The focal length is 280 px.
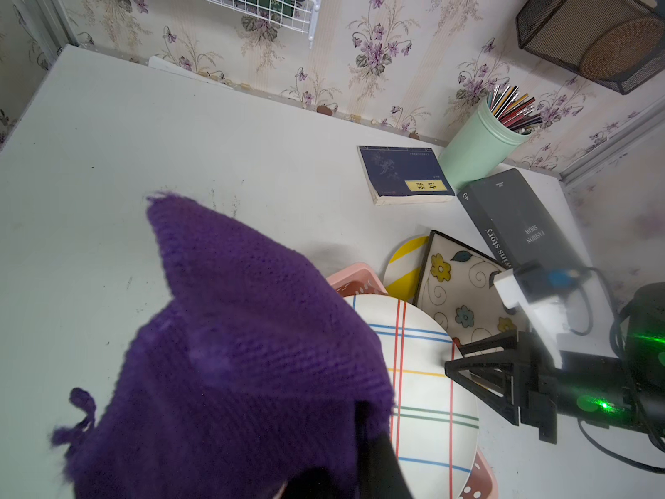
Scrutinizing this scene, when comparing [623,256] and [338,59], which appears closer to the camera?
[338,59]

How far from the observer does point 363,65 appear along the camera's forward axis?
1.793ft

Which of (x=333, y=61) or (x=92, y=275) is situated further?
(x=333, y=61)

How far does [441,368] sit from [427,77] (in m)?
0.528

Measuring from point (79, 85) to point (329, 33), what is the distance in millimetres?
414

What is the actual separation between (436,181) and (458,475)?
18.52 inches

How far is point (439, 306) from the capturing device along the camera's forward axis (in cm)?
46.1

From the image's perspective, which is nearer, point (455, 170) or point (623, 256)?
point (455, 170)

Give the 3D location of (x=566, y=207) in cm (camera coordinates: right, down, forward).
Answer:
(62.1, -10.4, 70.1)

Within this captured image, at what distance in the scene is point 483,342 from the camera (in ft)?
1.032

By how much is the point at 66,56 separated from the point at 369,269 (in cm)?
58.9

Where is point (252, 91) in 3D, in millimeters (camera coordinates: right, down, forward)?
(-163, -305, 585)

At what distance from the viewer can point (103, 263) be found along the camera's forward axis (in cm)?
37.5

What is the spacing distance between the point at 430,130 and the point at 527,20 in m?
0.268

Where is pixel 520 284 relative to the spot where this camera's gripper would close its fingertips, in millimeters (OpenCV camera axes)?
(177, -18, 166)

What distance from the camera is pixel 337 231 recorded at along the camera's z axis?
484 mm

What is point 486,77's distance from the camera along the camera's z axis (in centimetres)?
56.3

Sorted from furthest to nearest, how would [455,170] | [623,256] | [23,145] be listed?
[623,256], [455,170], [23,145]

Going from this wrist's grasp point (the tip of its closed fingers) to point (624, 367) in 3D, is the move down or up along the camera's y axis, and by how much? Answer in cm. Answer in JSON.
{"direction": "down", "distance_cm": 4.6}

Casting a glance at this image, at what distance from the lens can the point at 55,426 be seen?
0.306 meters

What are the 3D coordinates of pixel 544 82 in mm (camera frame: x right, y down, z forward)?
(457, -336, 570)

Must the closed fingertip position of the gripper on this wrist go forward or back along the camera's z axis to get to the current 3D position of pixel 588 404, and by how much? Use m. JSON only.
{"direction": "forward", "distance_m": 0.139}

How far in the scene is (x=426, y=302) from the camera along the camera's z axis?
45.6cm

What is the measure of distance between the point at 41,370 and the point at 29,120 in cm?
33.4

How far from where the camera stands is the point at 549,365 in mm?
261

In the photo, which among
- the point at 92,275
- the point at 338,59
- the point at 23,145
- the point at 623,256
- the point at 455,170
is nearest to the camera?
the point at 92,275

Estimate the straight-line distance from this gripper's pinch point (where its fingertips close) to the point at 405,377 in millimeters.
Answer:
260
